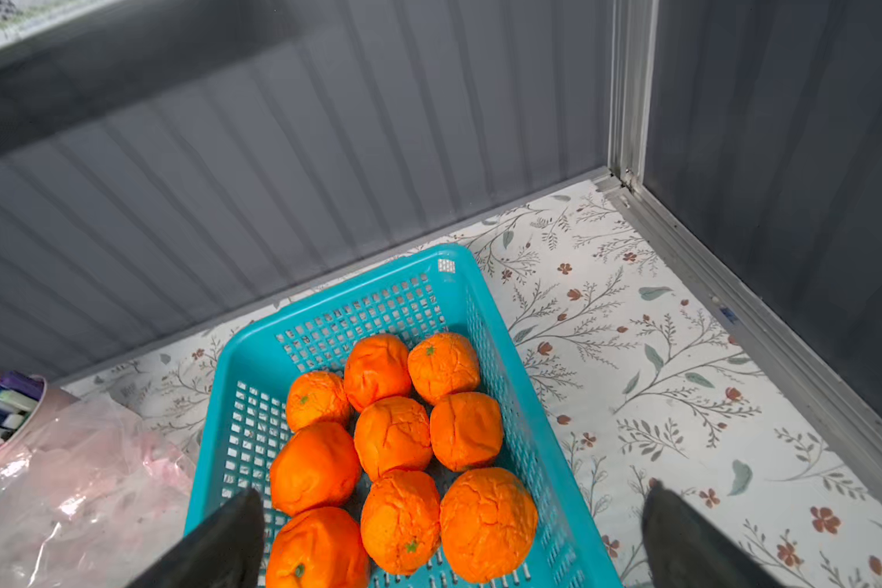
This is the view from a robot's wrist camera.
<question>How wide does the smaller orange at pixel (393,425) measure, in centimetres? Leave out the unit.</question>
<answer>6.4</answer>
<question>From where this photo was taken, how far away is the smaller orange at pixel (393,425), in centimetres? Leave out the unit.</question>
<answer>32.9</answer>
